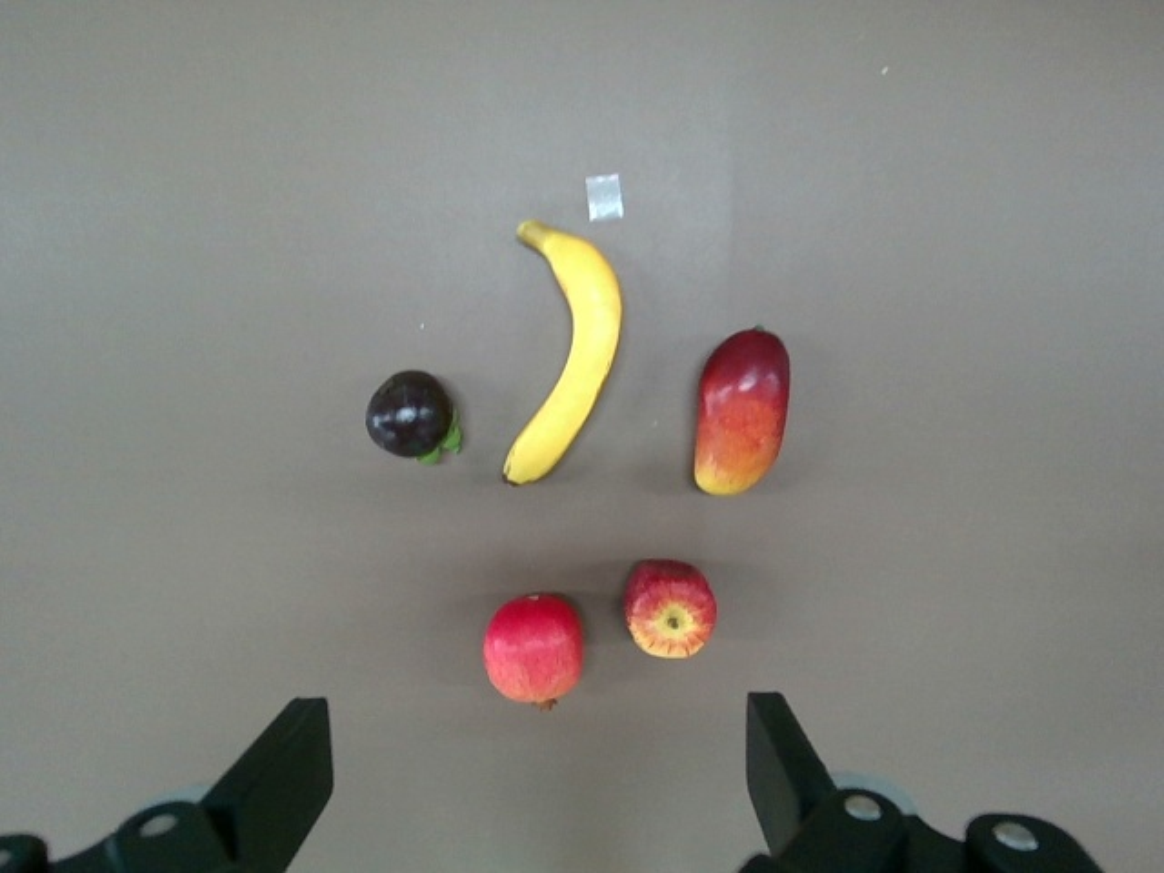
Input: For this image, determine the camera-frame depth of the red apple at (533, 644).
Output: Approx. 19.9 in
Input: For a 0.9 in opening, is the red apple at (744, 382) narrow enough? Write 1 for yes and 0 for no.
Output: 0
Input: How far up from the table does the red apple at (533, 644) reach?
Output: Approx. 2.6 in
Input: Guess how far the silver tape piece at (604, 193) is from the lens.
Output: Approx. 20.0 in
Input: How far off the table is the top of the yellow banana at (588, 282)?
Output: Approx. 1.3 in
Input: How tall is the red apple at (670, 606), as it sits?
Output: Approx. 2.6 in
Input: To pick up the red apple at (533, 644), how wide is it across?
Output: Approx. 2.9 in
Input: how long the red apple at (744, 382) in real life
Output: Approx. 4.5 in
